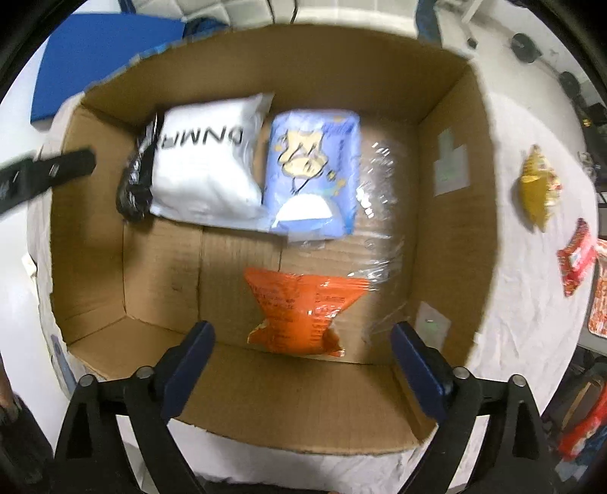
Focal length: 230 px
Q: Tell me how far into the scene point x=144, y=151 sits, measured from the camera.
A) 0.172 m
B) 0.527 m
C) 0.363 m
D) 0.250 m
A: A
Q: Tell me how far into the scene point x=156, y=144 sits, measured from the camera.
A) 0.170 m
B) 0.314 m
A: A
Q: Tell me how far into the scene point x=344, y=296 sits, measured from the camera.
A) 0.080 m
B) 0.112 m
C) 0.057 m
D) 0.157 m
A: D
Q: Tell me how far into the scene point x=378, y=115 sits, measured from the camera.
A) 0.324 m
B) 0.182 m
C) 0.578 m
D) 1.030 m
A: B
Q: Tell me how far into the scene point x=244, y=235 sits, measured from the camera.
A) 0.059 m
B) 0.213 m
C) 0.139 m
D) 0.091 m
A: B
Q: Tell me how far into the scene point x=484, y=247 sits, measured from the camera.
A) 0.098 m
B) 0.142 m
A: A
